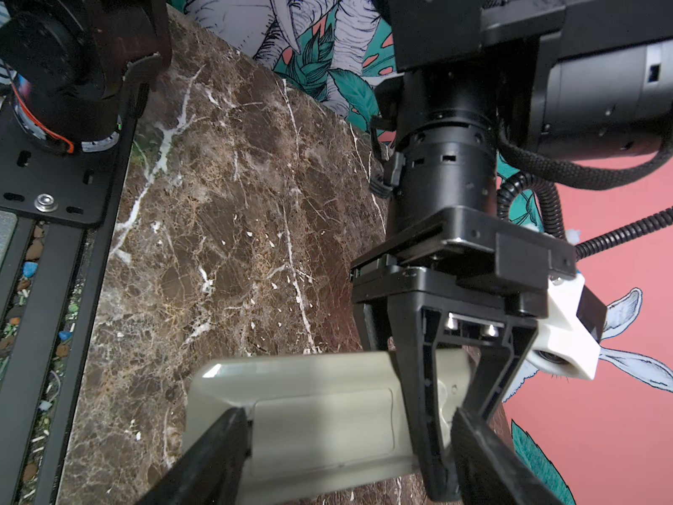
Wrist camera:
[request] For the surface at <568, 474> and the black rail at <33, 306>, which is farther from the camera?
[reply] the surface at <568, 474>
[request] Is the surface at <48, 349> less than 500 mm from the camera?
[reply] yes
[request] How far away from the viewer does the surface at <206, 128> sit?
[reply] 387 mm
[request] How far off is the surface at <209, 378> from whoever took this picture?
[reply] 100 mm
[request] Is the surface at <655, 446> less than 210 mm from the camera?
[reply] no
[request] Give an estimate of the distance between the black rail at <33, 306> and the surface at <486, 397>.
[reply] 314 mm
